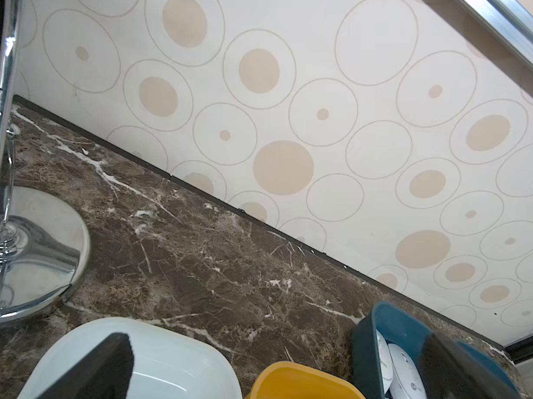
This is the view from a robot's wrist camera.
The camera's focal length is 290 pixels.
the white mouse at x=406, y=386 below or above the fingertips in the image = below
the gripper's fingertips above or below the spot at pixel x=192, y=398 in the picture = above
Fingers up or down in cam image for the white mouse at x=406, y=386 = down
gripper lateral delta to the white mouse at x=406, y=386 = 19.2 cm right
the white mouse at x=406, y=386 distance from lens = 42.0 cm
